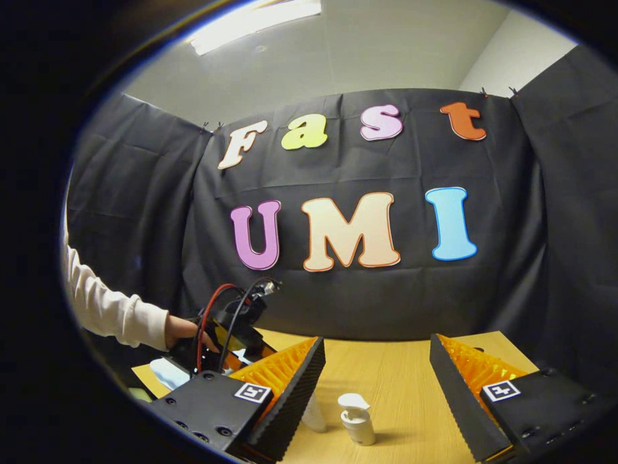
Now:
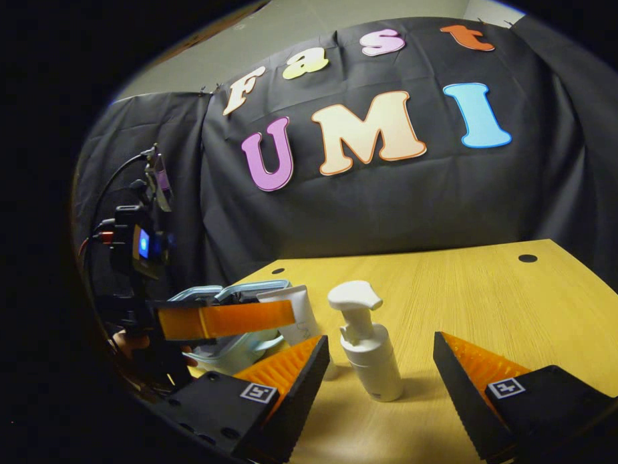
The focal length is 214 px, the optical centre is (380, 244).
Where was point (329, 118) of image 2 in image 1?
[318, 212]
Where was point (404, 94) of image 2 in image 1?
[389, 197]
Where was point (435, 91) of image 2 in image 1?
[418, 196]
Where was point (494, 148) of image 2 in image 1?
[460, 261]
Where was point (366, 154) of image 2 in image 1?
[347, 258]
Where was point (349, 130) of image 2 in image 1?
[334, 229]
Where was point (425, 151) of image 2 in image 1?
[398, 261]
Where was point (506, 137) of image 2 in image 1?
[472, 249]
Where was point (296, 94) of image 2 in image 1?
[290, 172]
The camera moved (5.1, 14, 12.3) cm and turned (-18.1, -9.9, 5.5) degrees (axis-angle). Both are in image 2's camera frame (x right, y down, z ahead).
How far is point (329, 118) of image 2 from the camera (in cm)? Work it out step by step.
Same point in image 1: (318, 212)
Lens distortion: too large to triangulate
Estimated depth ≈ 62.7 cm
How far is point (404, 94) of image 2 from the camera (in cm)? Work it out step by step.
Same point in image 1: (389, 197)
Lens distortion: too large to triangulate
Estimated depth ≈ 55.8 cm
